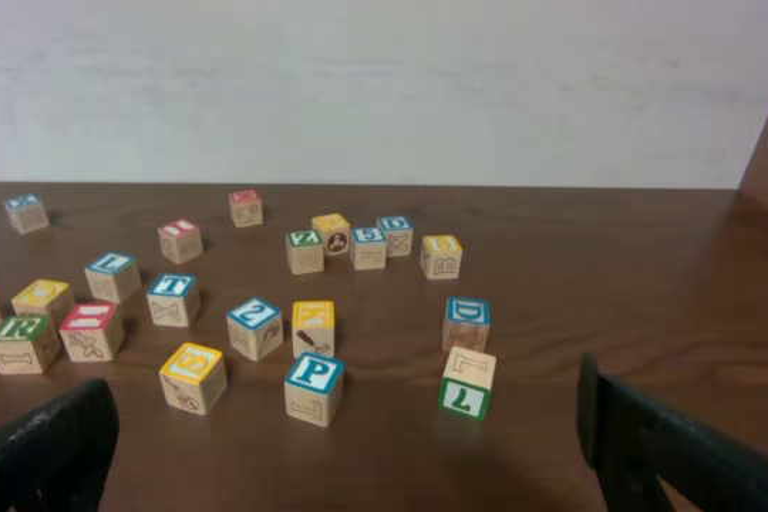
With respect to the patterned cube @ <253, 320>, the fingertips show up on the right side of the frame.
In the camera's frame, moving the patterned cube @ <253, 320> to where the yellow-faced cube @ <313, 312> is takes 4.2 centimeters to the right, 0.5 centimeters up and 0.9 centimeters forward.
